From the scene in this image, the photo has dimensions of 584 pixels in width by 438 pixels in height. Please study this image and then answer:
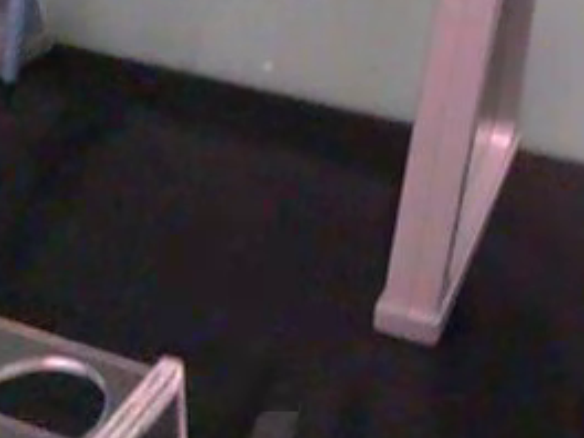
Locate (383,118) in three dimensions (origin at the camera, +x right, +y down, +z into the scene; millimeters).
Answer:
(51, -56, 480)

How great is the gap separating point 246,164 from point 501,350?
6.49 inches

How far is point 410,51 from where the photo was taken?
46.6cm

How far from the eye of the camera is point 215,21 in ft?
1.650

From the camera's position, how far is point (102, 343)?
1.066 feet

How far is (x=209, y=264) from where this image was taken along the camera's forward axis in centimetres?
36.6

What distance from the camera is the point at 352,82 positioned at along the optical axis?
0.490 meters

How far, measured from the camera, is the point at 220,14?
500mm

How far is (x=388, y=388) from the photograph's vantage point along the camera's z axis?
308mm

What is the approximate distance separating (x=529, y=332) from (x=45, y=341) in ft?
0.625

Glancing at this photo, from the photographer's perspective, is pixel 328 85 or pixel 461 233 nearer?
pixel 461 233

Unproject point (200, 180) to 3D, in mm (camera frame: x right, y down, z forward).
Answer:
(-41, -19, 418)

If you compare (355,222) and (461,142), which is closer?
(461,142)

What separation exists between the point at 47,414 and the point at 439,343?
0.448 feet

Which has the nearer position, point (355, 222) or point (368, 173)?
point (355, 222)

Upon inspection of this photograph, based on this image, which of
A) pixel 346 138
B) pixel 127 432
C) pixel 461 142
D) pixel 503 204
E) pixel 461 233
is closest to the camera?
pixel 127 432

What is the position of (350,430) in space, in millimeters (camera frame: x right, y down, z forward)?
(20, 70, 293)

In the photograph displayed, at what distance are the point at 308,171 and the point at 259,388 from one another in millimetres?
148

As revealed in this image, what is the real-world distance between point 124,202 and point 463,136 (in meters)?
0.169

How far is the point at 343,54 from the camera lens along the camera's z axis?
1.584 ft

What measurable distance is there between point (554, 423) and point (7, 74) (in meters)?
0.238

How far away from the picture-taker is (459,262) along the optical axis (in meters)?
0.353

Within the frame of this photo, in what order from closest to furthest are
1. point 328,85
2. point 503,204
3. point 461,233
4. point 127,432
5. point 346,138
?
point 127,432 < point 461,233 < point 503,204 < point 346,138 < point 328,85
